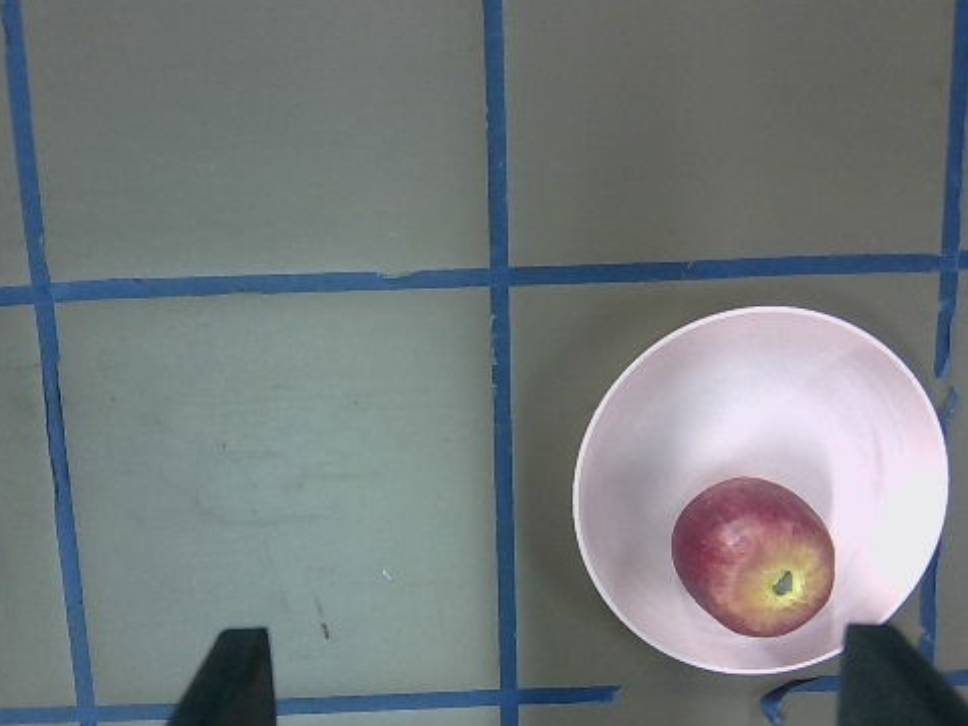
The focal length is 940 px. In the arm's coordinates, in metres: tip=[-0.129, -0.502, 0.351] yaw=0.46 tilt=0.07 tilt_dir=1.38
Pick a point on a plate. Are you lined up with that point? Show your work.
Plate: at (773, 386)
Spot straight below the gripper: (493, 395)
Offset right in the image ≈ 0.149 m
Offset up in the image ≈ 0.003 m
Image right, in the arm's axes = (cos(yaw), sin(yaw)) = (cos(0.46), sin(0.46)) = (0.896, 0.444)
Image up, in the arm's axes = (-sin(yaw), cos(yaw)) = (-0.444, 0.896)
Move = offset right × image right + offset up × image up = 0.149 × (0.896, 0.444) + 0.003 × (-0.444, 0.896) = (0.132, 0.069) m
Goal = tip + move = (-0.129, -0.502) + (0.132, 0.069) = (0.003, -0.433) m
Distance to move = √(0.132² + 0.069²) = 0.149 m
Lined up (within 0.02 m)? 0.149 ≥ 0.02, so no
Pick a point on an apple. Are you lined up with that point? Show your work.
Apple: at (753, 559)
Spot straight below the gripper: (493, 395)
Offset right in the image ≈ 0.120 m
Offset up in the image ≈ -0.073 m
Image right, in the arm's axes = (cos(yaw), sin(yaw)) = (cos(0.46), sin(0.46)) = (0.896, 0.444)
Image up, in the arm's axes = (-sin(yaw), cos(yaw)) = (-0.444, 0.896)
Move = offset right × image right + offset up × image up = 0.120 × (0.896, 0.444) + (-0.073) × (-0.444, 0.896) = (0.140, -0.012) m
Goal = tip + move = (-0.129, -0.502) + (0.140, -0.012) = (0.011, -0.514) m
Distance to move = √(0.140² + (-0.012)²) = 0.141 m
Lined up (within 0.02 m)? 0.141 ≥ 0.02, so no
